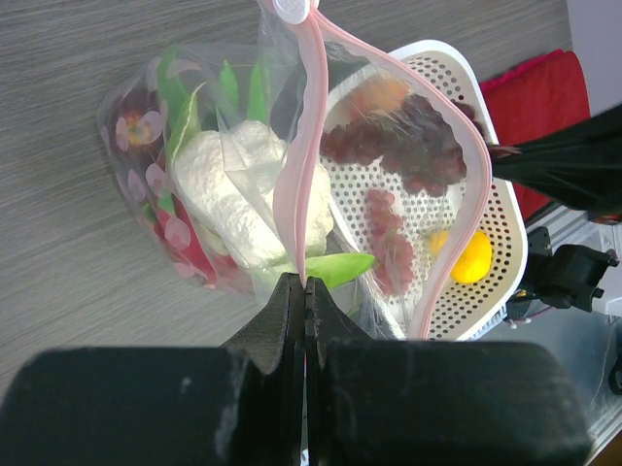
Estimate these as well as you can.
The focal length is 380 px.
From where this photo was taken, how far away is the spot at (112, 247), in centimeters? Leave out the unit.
38

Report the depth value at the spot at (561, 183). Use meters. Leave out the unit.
0.28

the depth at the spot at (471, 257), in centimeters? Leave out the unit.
52

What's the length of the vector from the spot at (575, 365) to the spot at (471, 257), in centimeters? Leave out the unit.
47

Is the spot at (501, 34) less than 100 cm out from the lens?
yes

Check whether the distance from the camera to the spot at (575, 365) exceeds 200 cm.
no

